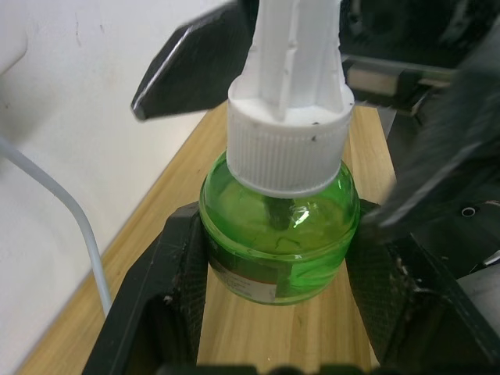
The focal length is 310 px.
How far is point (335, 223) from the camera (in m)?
0.07
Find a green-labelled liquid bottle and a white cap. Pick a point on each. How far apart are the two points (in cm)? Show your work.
Green-labelled liquid bottle: pixel (280, 202), depth ~ 6.6 cm
White cap: pixel (292, 99), depth ~ 5.6 cm
Difference in the image plane ~ 1.9 cm
Depth difference = 6.6 - 5.6 = 1.0 cm
Total distance = sqrt(difference in the image plane**2 + depth difference**2) = sqrt(1.9**2 + 1.0**2) = 2.1 cm
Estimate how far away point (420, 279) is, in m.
0.06
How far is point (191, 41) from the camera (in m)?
0.08
